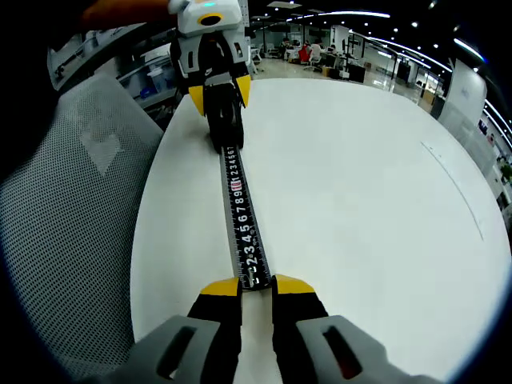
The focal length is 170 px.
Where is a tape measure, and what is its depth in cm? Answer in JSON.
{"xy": [246, 246], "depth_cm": 13.0}
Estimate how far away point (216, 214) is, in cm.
16.8
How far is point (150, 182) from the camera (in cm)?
20.3
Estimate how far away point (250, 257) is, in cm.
12.4
